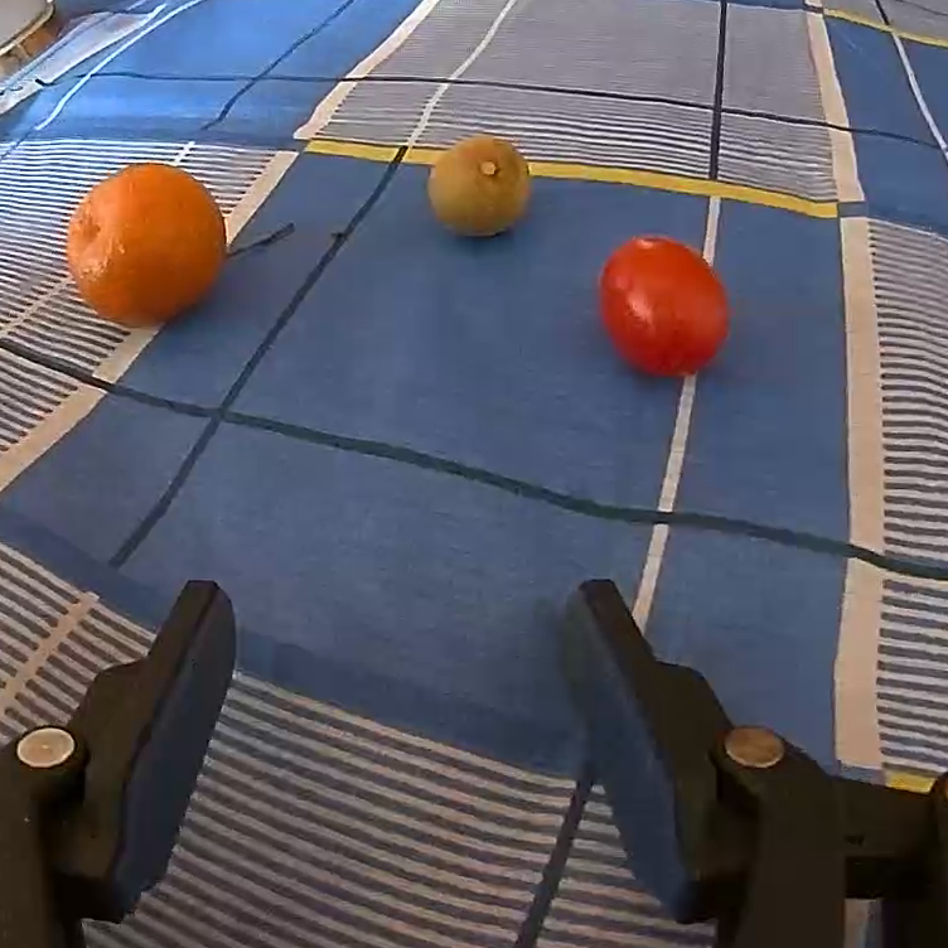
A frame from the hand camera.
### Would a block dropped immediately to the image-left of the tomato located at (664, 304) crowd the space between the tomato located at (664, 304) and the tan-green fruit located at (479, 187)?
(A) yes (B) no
(A) yes

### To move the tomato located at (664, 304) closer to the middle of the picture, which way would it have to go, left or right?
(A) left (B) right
(A) left

